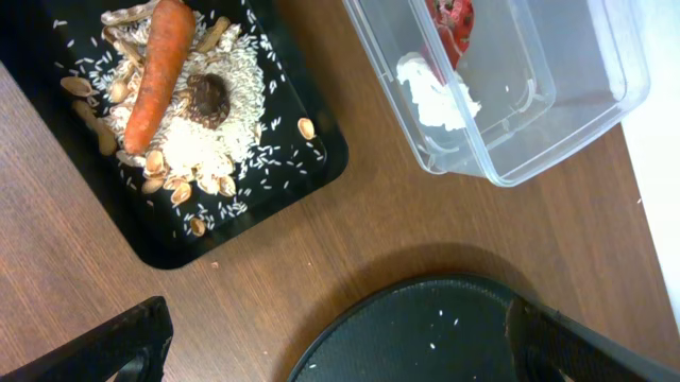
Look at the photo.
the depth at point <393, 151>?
About 35.2 cm.
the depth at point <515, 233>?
About 40.4 cm.
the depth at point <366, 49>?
About 33.3 cm.
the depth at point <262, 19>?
About 29.8 cm.
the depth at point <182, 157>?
About 28.6 cm.
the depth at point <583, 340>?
About 6.7 cm.
